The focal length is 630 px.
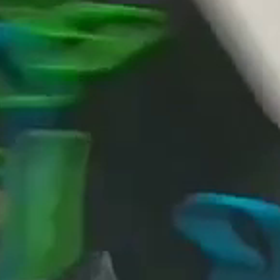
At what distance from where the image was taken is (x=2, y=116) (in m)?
0.328

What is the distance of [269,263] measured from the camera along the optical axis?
308 millimetres

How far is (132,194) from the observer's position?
31.7 centimetres

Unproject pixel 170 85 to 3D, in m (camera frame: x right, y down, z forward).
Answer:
(0.018, -0.030, 0.354)

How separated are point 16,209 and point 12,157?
0.093 ft

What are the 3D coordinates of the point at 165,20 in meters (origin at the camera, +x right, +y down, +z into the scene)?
(0.015, -0.070, 0.376)

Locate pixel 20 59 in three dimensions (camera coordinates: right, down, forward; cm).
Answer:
(-6.4, -4.4, 34.7)

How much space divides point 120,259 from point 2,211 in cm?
6.1

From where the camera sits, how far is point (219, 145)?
338 millimetres

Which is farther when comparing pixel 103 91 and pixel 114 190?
pixel 103 91

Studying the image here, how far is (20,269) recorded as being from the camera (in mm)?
288

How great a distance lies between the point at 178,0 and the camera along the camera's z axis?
1.265ft

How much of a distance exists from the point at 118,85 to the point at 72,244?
3.77 inches

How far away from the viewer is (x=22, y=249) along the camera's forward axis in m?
0.293

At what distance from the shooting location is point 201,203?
1.047 feet

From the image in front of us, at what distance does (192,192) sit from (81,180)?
56mm

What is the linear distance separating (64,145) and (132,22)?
0.301ft

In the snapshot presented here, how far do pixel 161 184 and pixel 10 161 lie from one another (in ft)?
0.250

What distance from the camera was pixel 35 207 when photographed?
0.305 m
